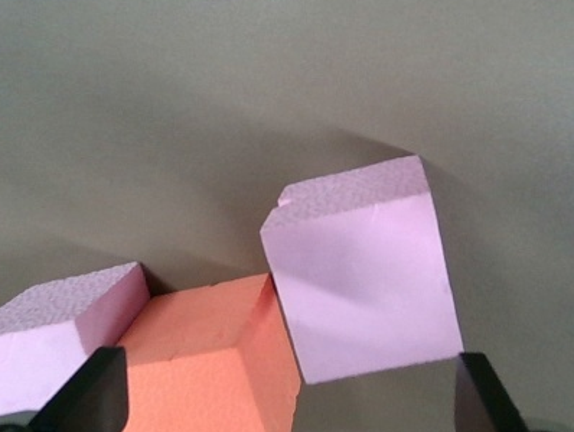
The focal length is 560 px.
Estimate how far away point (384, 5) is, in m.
0.228
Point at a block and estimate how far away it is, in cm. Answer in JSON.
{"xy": [349, 239], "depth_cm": 19.1}
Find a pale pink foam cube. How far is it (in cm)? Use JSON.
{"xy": [16, 357], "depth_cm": 21.5}
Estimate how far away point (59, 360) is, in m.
0.213
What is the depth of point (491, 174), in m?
0.241
